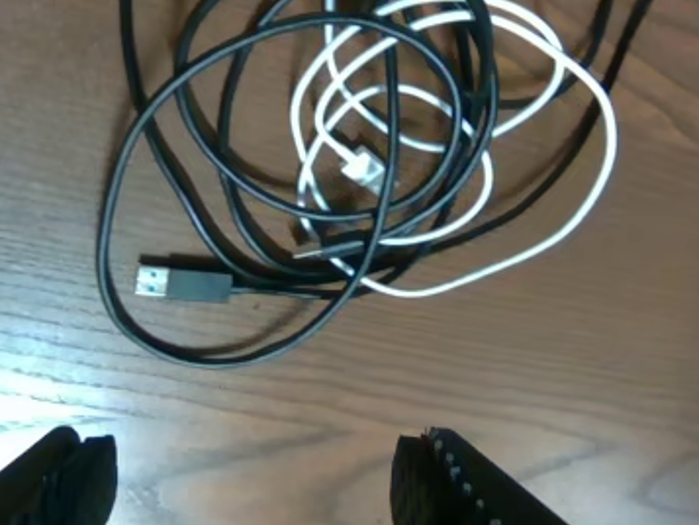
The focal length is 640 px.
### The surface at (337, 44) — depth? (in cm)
25.3cm

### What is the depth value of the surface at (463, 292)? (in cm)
33.1cm

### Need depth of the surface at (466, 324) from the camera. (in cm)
33.9cm

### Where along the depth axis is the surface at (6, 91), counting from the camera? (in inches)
8.2in

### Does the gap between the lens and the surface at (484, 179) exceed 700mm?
nope

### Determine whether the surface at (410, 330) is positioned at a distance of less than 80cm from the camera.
yep

